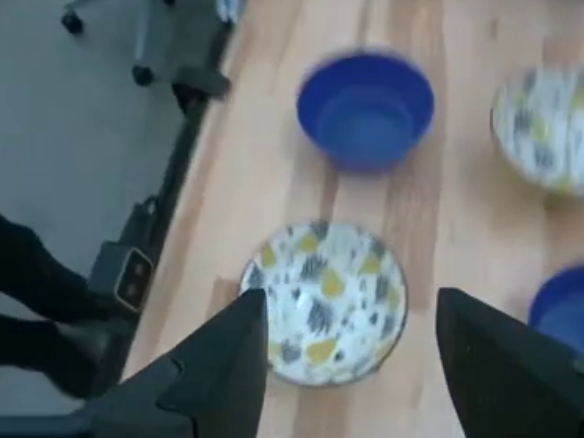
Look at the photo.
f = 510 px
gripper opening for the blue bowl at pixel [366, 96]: 10.8 centimetres
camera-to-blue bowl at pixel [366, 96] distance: 48.5 centimetres
